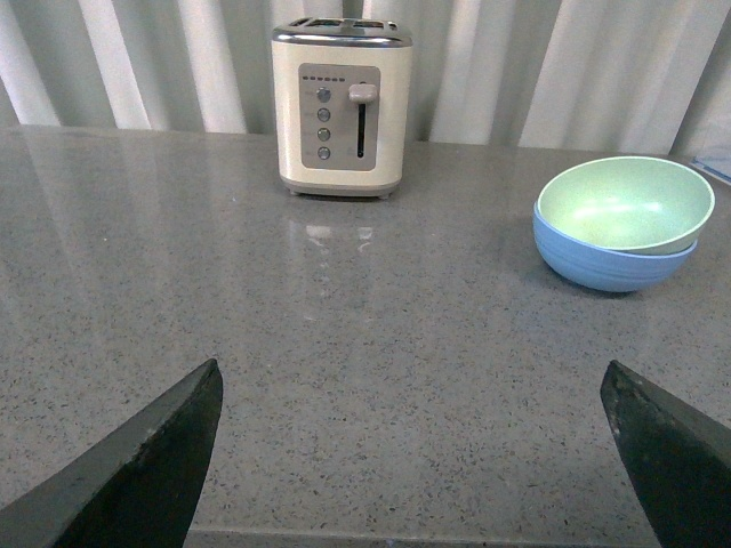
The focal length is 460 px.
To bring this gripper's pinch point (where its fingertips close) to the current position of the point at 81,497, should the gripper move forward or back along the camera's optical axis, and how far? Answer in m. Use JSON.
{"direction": "back", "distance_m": 0.040}

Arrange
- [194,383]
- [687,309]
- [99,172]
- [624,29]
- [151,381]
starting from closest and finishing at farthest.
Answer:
[194,383], [151,381], [687,309], [99,172], [624,29]

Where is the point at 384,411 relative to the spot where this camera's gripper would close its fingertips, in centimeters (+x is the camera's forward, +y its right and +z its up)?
(17.4, 0.3, -5.8)

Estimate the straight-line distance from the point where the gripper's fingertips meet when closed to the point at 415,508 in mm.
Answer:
154

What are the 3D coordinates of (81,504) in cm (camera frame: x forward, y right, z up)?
(6.0, -3.8, -3.0)

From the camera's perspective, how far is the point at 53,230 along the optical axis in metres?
0.464

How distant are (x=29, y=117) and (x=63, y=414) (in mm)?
739

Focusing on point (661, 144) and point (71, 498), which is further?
point (661, 144)

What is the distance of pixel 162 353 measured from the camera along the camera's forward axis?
1.025ft

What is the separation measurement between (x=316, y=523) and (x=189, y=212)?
393 millimetres

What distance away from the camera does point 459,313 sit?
36.6 cm

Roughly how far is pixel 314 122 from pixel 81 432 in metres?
0.356

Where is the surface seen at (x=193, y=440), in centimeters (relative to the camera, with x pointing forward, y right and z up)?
(8.5, -3.2, -3.0)

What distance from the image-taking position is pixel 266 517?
0.217 metres

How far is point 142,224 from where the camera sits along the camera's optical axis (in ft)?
1.588

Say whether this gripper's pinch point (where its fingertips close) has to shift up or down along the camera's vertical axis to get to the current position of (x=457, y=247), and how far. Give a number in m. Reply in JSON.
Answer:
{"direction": "up", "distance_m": 0.056}

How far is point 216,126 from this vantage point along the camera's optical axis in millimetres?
774

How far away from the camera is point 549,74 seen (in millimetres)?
717

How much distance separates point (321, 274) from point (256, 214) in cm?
15.2

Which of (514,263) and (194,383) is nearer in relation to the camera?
(194,383)

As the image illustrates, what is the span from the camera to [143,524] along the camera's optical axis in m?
0.071

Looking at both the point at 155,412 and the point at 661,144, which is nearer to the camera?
the point at 155,412

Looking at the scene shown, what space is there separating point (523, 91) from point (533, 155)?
0.107 meters

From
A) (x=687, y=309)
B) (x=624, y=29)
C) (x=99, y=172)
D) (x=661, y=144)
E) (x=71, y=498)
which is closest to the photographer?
(x=71, y=498)

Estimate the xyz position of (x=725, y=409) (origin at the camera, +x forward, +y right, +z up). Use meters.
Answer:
(0.289, 0.231, -0.082)

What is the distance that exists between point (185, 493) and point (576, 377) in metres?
0.287

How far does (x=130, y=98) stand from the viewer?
746 mm
